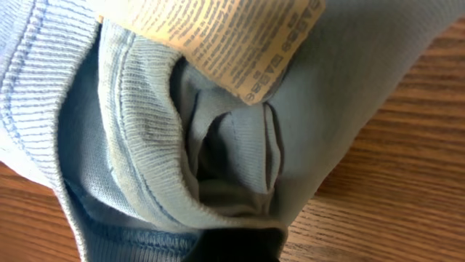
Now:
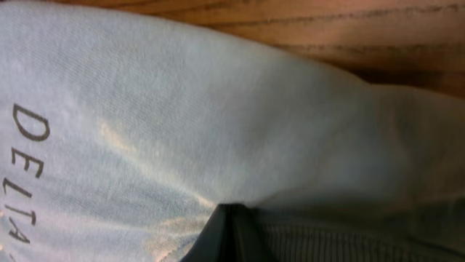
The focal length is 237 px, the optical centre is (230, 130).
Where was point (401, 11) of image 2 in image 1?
out of view
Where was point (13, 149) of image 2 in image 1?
out of view
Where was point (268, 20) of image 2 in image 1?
out of view
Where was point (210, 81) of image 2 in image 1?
out of view
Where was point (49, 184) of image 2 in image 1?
out of view
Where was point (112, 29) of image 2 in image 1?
out of view
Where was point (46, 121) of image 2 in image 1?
out of view
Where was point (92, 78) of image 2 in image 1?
out of view
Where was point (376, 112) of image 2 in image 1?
out of view
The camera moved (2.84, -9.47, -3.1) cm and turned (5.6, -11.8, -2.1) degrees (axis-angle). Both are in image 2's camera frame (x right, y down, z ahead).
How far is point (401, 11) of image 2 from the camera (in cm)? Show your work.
Match in image 1: out of view, so can't triangulate
Depth ≈ 7.0 cm
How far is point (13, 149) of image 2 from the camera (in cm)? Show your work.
Match in image 1: out of view, so can't triangulate
Depth ≈ 12.4 cm
